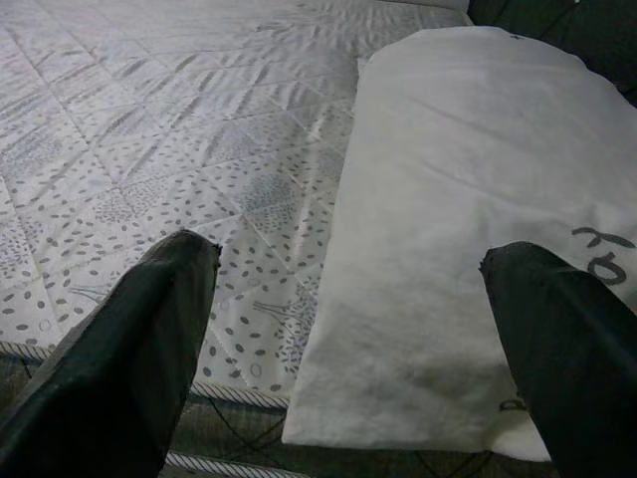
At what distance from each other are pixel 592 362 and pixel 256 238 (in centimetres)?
38.1

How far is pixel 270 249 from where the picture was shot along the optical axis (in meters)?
0.42

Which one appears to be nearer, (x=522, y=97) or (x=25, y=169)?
(x=522, y=97)

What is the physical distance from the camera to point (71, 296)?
0.35 meters

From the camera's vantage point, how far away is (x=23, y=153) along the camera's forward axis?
497 millimetres

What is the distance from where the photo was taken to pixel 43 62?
70.6 centimetres

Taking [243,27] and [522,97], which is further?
[243,27]

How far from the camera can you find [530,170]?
0.28 m

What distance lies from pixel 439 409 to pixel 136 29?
37.72 inches

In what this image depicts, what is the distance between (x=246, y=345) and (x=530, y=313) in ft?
0.93

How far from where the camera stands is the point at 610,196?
0.25 m

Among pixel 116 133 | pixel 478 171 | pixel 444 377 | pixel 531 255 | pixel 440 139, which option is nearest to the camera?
pixel 531 255

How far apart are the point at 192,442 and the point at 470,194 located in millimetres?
276

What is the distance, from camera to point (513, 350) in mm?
90

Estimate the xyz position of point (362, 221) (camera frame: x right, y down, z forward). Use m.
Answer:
(0.034, -0.010, 0.306)

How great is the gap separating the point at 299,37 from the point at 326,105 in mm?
350

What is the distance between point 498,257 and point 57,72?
2.634 feet

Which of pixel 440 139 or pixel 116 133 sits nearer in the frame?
pixel 440 139

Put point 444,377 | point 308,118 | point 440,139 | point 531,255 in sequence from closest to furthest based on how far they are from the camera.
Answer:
point 531,255 < point 444,377 < point 440,139 < point 308,118

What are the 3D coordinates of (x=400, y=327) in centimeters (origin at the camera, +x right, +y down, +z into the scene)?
(5.2, 5.9, 25.8)

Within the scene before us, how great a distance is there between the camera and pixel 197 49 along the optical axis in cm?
82.2

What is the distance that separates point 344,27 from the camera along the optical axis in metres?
1.04

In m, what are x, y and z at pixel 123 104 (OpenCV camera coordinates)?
(-0.297, -0.200, 0.619)
